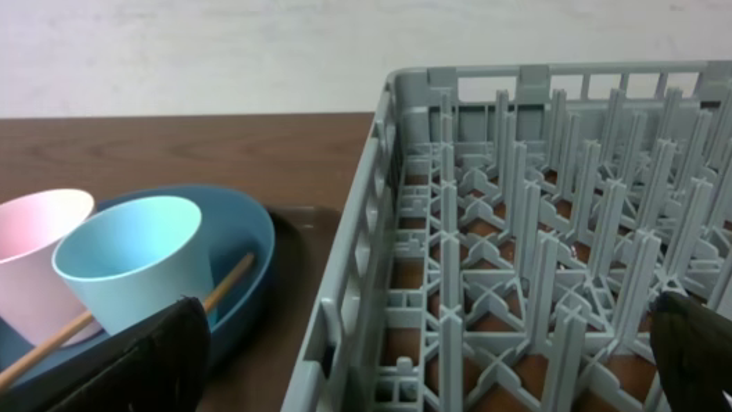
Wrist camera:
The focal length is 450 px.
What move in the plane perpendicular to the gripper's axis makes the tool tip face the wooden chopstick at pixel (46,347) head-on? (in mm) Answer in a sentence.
For the TCP to aim directly at the wooden chopstick at pixel (46,347), the required in-plane correction is 205 mm to the left and 118 mm down.
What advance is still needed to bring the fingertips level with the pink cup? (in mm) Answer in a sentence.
Counting only the direction the gripper points, the pink cup is ahead of the jaw tips by 181 mm.
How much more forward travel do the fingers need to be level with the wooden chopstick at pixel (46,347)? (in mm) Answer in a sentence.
The wooden chopstick at pixel (46,347) lies ahead of the gripper tips, along the gripper axis, by 108 mm.
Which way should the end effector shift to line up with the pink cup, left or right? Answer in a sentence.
To grasp the pink cup, the jaws have to slide left.
